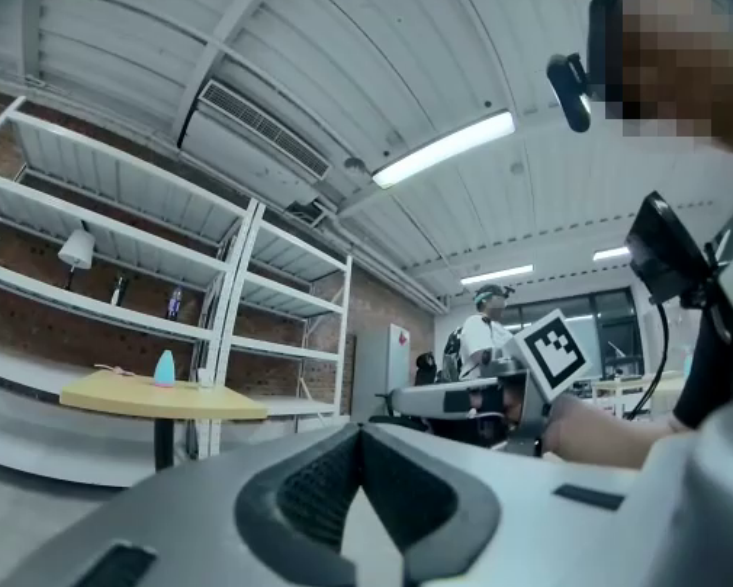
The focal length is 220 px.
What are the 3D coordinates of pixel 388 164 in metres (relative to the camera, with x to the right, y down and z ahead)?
(0.180, -1.070, 1.707)

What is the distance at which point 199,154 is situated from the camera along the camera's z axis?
1548mm

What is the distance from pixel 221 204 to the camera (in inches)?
48.75

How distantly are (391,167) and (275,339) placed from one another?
6.174ft

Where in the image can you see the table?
(161, 400)

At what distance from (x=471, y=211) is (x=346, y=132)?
1751 mm

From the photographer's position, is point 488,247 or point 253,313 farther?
point 488,247

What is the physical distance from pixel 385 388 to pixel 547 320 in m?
2.41

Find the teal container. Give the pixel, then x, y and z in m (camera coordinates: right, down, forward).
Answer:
(164,369), at (-0.767, 0.271, 0.621)

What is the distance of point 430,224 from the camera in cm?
291.7

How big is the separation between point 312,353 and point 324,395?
1064 millimetres

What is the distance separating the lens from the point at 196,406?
0.47 meters

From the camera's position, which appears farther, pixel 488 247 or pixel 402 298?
pixel 402 298

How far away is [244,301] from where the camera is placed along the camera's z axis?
71.11 inches

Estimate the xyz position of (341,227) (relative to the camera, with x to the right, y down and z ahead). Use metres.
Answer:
(-0.284, -0.773, 2.515)

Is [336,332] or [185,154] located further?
[336,332]

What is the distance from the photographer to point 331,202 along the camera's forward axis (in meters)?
2.45

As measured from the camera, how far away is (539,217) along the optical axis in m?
2.46

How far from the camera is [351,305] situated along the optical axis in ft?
9.95
